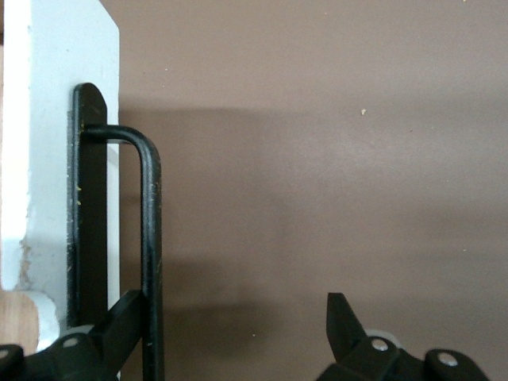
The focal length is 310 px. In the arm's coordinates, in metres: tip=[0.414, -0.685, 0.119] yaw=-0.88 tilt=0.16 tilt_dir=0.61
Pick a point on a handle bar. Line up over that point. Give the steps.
Handle bar: pixel (151, 238)
Going straight down, the gripper lands at: (244, 269)
Gap right in the image ≈ -0.038 m
Gap up in the image ≈ 0.040 m
Image right, in the arm's axes = (cos(yaw), sin(yaw)) = (cos(-0.88), sin(-0.88)) = (0.637, -0.771)
Image up, in the arm's axes = (-sin(yaw), cos(yaw)) = (0.771, 0.637)
Move = gap right · image right + gap up · image up = -0.038 · (0.637, -0.771) + 0.040 · (0.771, 0.637) = (0.007, 0.055) m
Goal = tip + move = (0.414, -0.685) + (0.007, 0.055) = (0.421, -0.630) m
Length of the move = √(0.007² + 0.055²) = 0.055 m
Lined up already (within 0.02 m)? 0.055 ≥ 0.02, so no
